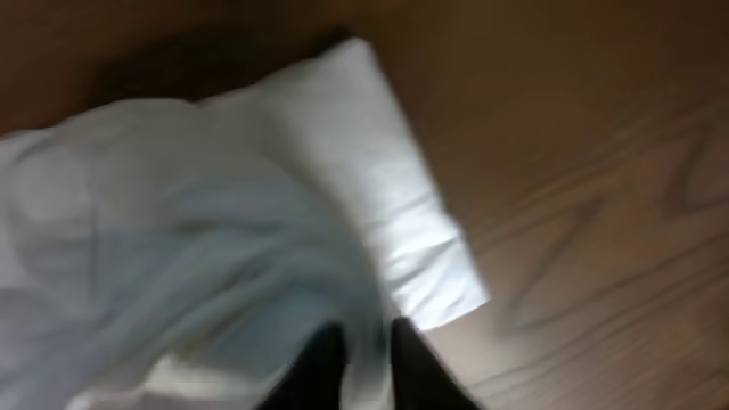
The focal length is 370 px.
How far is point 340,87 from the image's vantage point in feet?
0.75

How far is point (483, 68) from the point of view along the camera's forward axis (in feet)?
0.77

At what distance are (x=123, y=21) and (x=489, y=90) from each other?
0.745 feet

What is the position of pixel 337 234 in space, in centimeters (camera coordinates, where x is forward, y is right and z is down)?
(22.6, -1.8, 1.8)

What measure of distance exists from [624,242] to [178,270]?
0.939ft

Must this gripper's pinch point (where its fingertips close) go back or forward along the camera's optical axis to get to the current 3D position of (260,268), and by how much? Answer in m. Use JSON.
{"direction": "forward", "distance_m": 0.113}

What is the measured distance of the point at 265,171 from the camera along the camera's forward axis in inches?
8.69

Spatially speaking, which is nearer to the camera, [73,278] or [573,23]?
[73,278]

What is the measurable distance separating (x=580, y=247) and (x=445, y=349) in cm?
11.5

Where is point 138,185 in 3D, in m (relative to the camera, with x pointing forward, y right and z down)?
(0.210, -0.131, -0.011)

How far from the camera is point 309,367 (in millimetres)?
66

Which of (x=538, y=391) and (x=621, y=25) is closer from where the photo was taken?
(x=621, y=25)

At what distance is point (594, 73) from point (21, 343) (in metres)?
0.38

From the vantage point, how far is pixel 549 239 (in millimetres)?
249

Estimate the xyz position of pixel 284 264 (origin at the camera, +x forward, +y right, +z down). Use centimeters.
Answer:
(21.1, -4.7, 3.4)

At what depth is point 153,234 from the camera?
8.18 inches

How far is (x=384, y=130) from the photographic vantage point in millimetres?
233

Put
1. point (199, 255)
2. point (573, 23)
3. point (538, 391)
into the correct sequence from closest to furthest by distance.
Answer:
point (199, 255), point (573, 23), point (538, 391)

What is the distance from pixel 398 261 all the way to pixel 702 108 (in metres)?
0.23

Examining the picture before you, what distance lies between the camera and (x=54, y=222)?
0.21m

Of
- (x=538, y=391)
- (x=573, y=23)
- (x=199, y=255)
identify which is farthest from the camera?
(x=538, y=391)

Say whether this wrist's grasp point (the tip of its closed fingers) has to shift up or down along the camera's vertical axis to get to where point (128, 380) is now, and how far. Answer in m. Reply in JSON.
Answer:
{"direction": "down", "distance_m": 0.064}

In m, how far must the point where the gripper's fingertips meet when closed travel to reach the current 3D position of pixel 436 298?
0.16

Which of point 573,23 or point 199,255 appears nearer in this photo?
point 199,255

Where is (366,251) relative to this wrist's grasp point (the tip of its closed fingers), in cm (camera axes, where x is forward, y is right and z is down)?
(13.8, 0.0, -0.5)

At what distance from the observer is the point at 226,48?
22.4 cm

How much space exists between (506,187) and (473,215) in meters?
0.03
